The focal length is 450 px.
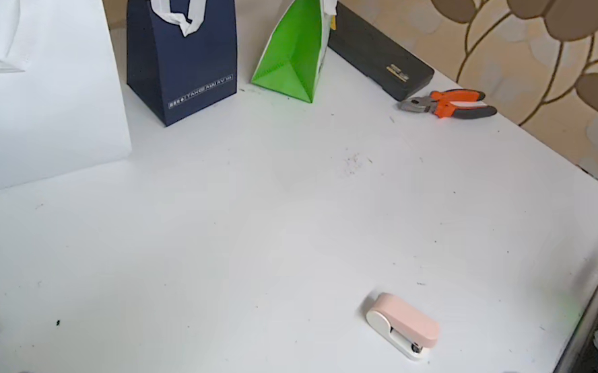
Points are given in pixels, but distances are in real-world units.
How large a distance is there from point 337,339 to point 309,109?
1.009 feet

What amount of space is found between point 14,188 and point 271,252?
28.5 centimetres

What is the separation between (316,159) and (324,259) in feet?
0.445

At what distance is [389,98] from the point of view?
695mm

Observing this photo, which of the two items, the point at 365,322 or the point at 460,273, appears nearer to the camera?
the point at 365,322

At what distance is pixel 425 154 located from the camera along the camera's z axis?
2.097 ft

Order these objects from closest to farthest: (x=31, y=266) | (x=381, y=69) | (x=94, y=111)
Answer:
(x=31, y=266) < (x=94, y=111) < (x=381, y=69)

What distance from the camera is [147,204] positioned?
496mm

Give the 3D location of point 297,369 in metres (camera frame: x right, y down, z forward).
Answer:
(-0.004, 0.155, 0.432)

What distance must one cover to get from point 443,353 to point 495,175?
10.74 inches

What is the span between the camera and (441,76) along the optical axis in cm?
75.3

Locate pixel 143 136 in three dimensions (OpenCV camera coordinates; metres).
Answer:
(-0.197, -0.060, 0.553)

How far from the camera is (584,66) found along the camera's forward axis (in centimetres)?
69.4

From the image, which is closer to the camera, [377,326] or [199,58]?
[377,326]

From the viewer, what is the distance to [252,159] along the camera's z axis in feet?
1.858

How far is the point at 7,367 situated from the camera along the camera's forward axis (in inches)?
14.87

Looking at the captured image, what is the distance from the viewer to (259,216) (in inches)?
20.50

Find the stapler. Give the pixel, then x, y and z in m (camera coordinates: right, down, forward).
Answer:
(401, 327), at (0.095, 0.123, 0.450)
